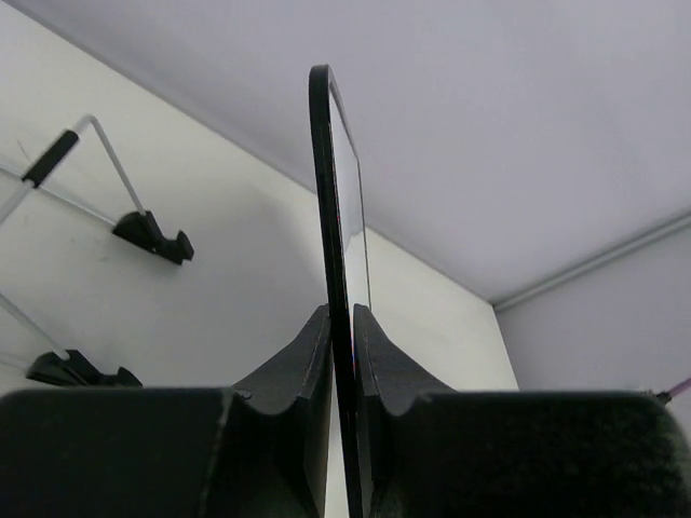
Pixel (500, 182) appears at a camera distance of 0.74 m.
The depth of pixel (477, 261) is 0.93 m.
Pixel (675, 311) is more remote from the camera than pixel (382, 157) by 0.16 m.
Relative to the camera, pixel (260, 210) sits at a depth of 0.57 m.
